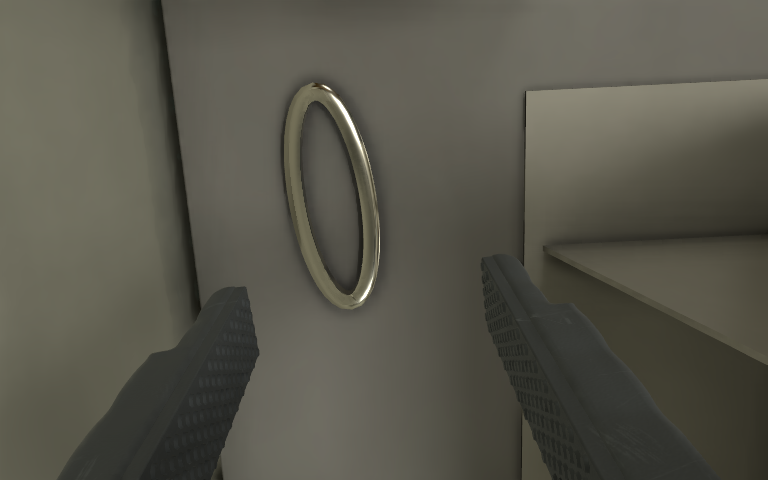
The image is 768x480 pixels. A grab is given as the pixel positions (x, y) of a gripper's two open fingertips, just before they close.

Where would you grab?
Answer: [[270, 205], [397, 191]]

